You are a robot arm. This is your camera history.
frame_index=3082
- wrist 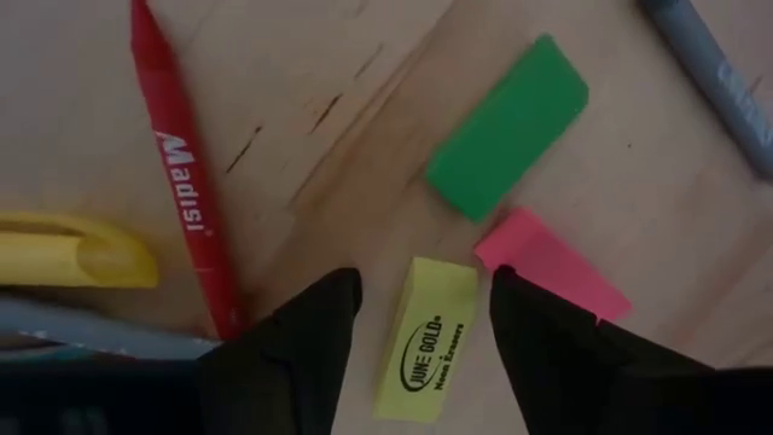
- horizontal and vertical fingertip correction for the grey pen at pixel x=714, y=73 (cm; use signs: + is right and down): [7, -6]
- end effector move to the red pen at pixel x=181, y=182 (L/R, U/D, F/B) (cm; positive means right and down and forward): [-5, -4, -2]
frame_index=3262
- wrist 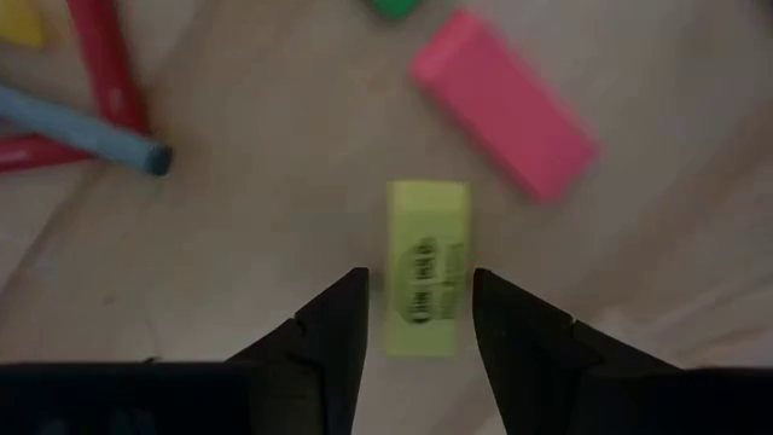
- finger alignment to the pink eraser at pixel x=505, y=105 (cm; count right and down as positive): [2, -5]
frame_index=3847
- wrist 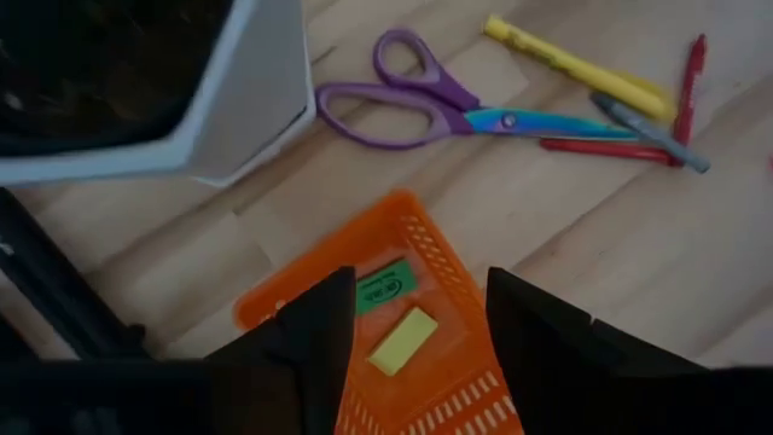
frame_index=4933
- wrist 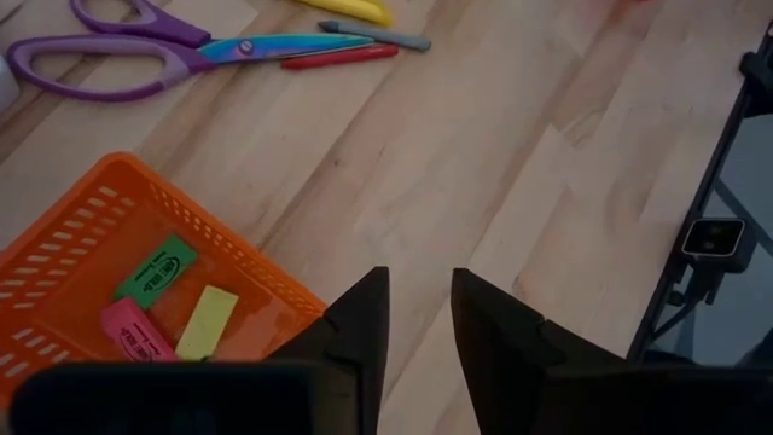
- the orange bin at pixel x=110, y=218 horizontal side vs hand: left
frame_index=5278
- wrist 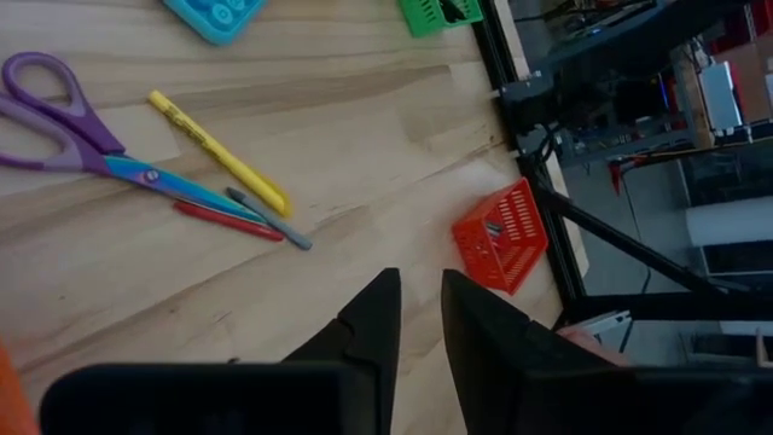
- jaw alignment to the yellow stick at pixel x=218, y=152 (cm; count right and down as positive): [-15, 0]
